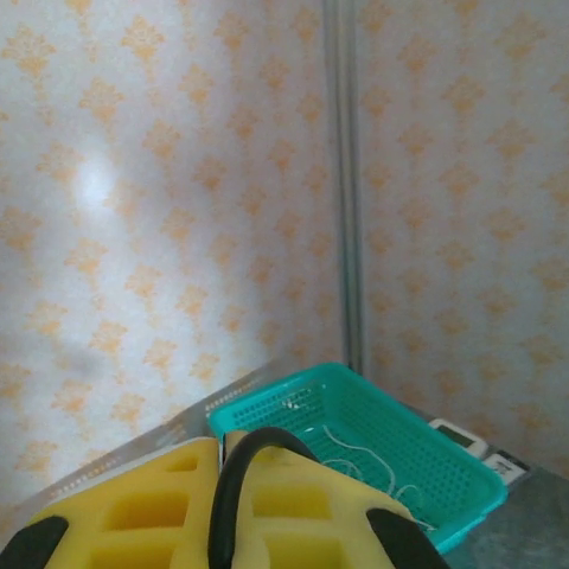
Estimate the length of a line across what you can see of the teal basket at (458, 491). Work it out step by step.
Physical span ~ 36.2 cm
Opposite edges: (259, 390), (490, 510)
Span in pixels = sqrt((490 - 259)**2 + (510 - 390)**2) = 260 px
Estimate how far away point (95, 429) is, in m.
0.68
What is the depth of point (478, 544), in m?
0.60
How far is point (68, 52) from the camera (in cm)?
53.8
